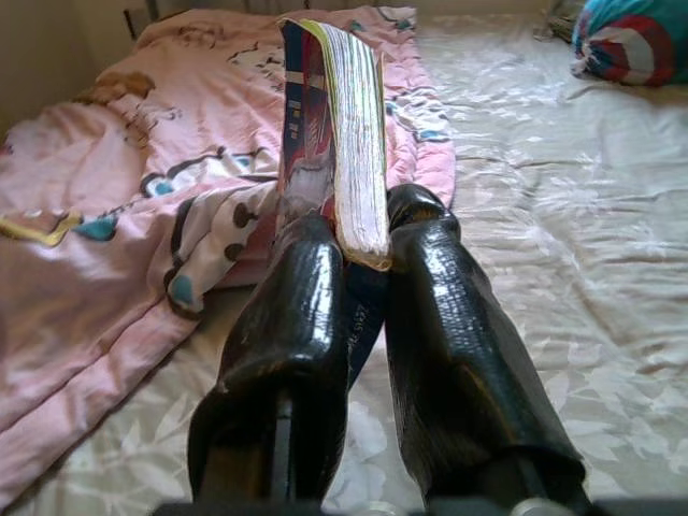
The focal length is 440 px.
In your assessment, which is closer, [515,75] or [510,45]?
[515,75]

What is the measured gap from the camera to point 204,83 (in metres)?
0.789

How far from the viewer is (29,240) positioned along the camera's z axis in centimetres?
33.7

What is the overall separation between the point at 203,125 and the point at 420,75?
1.397 feet

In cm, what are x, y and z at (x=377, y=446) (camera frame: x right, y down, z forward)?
(2.5, 13.1, 29.2)

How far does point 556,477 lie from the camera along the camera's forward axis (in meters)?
0.067

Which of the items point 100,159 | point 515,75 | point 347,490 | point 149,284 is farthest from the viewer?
point 515,75

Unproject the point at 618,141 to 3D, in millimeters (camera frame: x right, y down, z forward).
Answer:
(419, -173, 636)

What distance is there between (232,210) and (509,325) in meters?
0.319

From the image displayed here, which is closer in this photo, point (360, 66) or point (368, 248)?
point (368, 248)

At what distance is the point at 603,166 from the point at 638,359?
13.34 inches

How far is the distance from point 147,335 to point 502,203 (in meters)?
0.414

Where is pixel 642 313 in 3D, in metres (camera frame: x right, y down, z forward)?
(0.274, 0.052, 0.384)

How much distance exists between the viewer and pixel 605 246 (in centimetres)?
45.5

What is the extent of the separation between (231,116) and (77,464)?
53.4cm

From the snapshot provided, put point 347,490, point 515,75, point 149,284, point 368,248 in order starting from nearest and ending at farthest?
point 368,248 < point 347,490 < point 149,284 < point 515,75

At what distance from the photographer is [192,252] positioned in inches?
14.38

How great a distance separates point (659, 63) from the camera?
73.5 cm

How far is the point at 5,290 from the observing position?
1.078 feet

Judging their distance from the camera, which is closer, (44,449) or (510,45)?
(44,449)

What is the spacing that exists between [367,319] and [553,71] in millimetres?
964

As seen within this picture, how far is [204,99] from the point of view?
737 millimetres

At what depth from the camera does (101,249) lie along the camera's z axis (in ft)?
1.155
